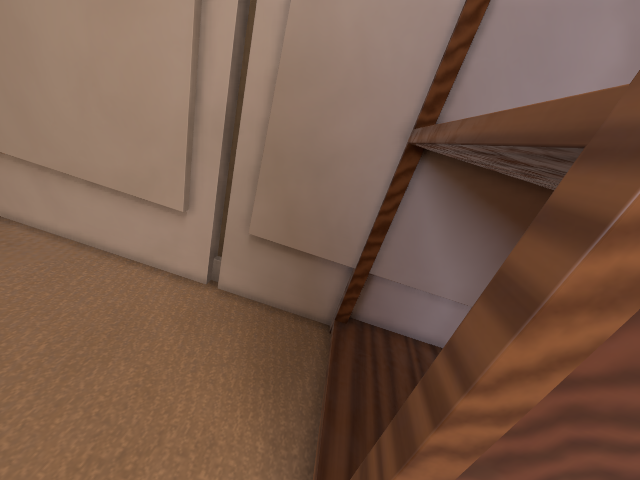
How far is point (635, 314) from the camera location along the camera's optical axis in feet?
0.372

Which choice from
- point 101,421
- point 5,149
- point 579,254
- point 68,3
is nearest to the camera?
point 579,254

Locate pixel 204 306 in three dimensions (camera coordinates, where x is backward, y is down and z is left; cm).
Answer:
(-73.0, 20.4, 35.4)

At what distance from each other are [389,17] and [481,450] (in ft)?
2.150

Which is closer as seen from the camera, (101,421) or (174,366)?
(101,421)

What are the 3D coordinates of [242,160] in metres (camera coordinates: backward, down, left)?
(-0.637, -0.212, 0.207)

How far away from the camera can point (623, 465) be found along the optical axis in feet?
0.497

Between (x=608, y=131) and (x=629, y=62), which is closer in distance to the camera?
(x=608, y=131)

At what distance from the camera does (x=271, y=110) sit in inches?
21.99

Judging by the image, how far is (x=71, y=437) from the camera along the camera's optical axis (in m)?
0.402

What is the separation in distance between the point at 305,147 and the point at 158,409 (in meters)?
0.636

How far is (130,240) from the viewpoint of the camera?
0.787 meters

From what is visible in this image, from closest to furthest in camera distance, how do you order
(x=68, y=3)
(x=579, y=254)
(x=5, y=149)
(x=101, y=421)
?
(x=579, y=254) → (x=101, y=421) → (x=68, y=3) → (x=5, y=149)

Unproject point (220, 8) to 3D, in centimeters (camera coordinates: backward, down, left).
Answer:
(-51.8, -50.3, 21.6)

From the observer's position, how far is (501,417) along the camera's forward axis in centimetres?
15.0

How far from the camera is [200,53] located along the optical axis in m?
0.556

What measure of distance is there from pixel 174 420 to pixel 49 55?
889mm

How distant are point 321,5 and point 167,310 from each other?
0.824 m

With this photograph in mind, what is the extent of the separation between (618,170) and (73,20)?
945mm

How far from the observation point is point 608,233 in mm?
102

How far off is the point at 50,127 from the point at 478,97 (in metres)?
1.074

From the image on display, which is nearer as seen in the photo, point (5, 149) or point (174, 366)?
point (174, 366)

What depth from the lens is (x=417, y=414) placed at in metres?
0.188
